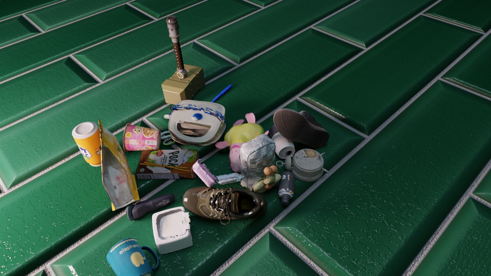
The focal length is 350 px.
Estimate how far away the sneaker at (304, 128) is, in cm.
116.2
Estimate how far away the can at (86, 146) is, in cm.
114.6
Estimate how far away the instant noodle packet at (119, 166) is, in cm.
101.2
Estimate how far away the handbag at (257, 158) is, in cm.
103.2
